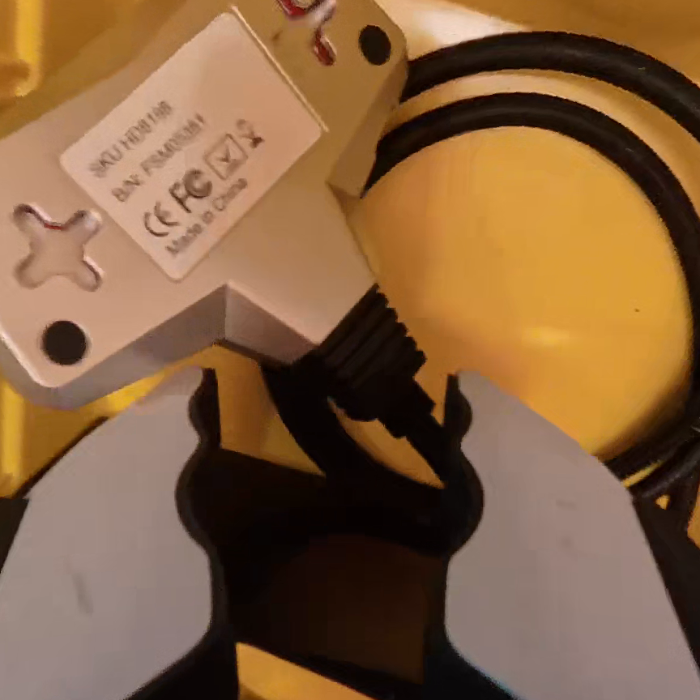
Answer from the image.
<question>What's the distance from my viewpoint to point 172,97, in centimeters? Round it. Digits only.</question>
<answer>11</answer>
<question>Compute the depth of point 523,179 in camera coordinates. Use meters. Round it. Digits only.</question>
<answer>0.17</answer>
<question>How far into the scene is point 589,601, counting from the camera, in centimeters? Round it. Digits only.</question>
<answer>7</answer>
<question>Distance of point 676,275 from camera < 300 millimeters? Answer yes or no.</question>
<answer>Yes.</answer>
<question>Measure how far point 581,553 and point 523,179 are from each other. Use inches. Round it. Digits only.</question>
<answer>4</answer>
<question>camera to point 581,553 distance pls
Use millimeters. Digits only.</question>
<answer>81</answer>
